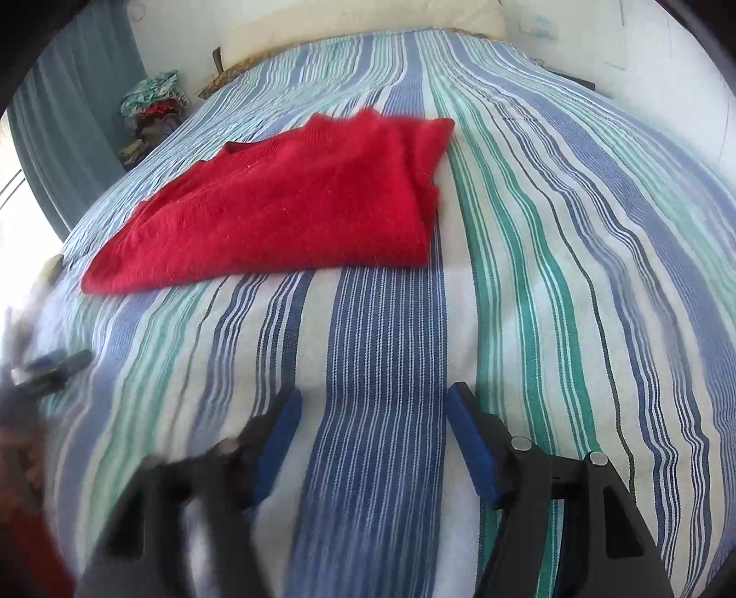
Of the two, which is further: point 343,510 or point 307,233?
point 307,233

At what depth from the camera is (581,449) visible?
0.072 metres

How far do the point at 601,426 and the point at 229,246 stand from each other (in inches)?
8.51

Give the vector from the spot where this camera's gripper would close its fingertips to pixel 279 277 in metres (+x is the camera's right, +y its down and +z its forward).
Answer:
(-0.050, -0.056, 0.015)

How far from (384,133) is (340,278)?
0.564ft

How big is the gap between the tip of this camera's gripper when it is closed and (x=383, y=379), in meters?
0.030

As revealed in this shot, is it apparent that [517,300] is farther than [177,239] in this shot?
No

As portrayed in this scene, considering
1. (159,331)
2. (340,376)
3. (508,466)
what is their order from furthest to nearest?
1. (159,331)
2. (340,376)
3. (508,466)

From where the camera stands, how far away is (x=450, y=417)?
9.0cm

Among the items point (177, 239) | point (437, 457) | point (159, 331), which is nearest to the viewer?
point (437, 457)

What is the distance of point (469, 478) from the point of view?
0.078 metres

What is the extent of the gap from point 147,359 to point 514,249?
0.214 m

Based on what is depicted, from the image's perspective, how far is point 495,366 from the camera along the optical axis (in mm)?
98

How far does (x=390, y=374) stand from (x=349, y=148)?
204 millimetres

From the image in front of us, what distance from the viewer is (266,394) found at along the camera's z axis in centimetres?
10.6

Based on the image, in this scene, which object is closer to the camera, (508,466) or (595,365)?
(508,466)

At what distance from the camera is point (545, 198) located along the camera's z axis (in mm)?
150

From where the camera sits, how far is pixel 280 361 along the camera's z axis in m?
0.113

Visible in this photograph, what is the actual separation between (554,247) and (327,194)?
14.0 cm

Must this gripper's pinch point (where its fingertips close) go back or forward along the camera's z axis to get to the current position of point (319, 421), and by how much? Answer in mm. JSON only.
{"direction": "back", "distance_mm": 32}

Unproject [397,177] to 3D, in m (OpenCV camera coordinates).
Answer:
(0.017, -0.086, 0.163)

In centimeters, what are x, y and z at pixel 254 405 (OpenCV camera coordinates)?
(-4.7, 3.7, 10.4)

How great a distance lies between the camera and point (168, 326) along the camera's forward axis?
0.140 m

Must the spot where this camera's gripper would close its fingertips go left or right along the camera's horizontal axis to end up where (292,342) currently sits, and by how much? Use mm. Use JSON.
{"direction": "left", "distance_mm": 35}

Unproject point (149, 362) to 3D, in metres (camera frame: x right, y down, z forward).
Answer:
(-0.130, 0.028, 0.127)

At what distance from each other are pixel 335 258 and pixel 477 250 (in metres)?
0.071

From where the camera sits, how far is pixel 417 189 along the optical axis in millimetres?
154
